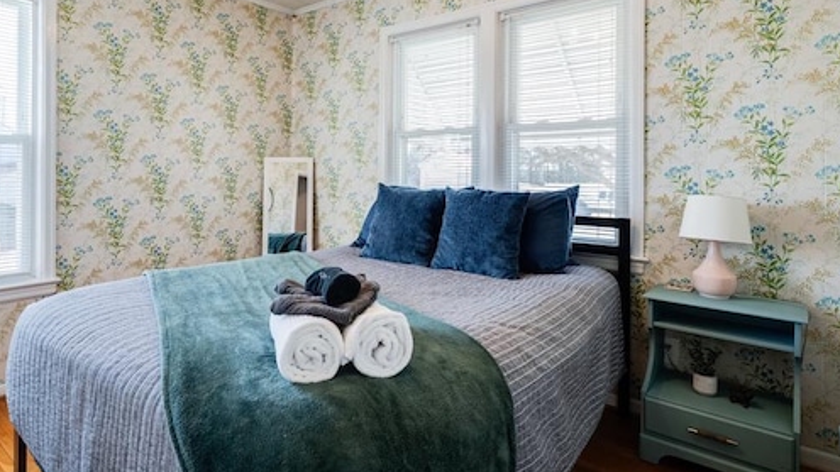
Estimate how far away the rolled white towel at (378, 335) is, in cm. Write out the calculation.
Endpoints: (377, 301), (377, 378)
Physical size ≈ 17.2 cm
Size in the image = 378 − 301 = 77 px
Focal length ≈ 470 px
Distance = focal length × physical size ÷ size in the image = 470 × 17.2 ÷ 77 = 105.0 cm
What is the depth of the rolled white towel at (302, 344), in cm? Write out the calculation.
Endpoints: (274, 348), (344, 348)
Physical size ≈ 15.1 cm
Size in the image = 344 − 274 = 70 px
Distance = focal length × physical size ÷ size in the image = 470 × 15.1 ÷ 70 = 101.4 cm
